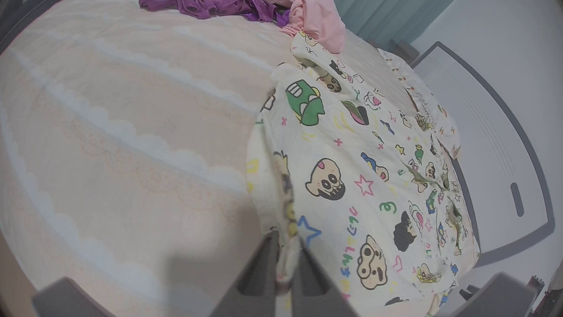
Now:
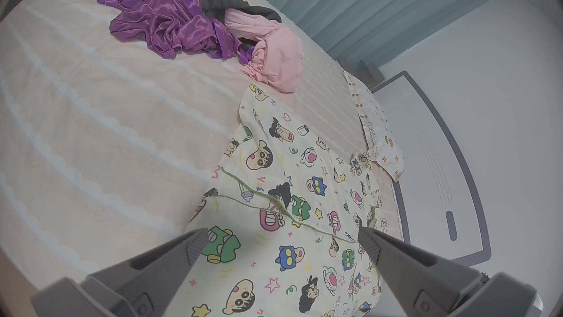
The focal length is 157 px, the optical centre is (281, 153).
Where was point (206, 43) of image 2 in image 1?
[241, 5]
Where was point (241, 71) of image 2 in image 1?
[280, 31]
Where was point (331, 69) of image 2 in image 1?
[365, 47]
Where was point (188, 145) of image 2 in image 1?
[233, 77]
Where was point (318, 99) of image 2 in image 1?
[363, 66]
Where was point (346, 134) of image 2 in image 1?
[399, 101]
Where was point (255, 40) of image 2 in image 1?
[289, 4]
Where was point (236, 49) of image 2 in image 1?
[271, 14]
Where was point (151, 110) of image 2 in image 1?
[188, 48]
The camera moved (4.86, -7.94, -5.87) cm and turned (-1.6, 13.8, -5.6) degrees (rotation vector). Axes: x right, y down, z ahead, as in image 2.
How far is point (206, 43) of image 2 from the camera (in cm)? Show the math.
In image 1: (241, 5)
Lens distortion: too large to triangulate
Depth by eye ≈ 24.9 cm
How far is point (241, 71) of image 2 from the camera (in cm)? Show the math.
In image 1: (280, 31)
Lens distortion: too large to triangulate
Depth by eye ≈ 32.1 cm
